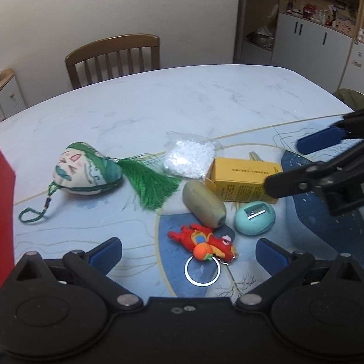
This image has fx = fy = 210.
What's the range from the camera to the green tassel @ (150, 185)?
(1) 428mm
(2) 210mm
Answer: (2) 210mm
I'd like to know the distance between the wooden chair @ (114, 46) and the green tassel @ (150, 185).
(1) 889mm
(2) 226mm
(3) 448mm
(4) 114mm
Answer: (1) 889mm
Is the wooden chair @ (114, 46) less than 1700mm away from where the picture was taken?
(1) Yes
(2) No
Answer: (1) Yes
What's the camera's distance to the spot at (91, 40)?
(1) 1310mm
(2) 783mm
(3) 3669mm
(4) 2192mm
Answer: (2) 783mm
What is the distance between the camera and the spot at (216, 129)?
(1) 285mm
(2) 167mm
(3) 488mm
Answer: (1) 285mm
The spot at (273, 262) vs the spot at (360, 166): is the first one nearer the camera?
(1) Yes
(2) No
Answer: (2) No
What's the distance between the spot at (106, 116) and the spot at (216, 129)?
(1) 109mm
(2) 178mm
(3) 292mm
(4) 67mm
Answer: (2) 178mm
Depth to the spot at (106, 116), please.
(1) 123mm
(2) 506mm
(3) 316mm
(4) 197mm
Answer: (3) 316mm
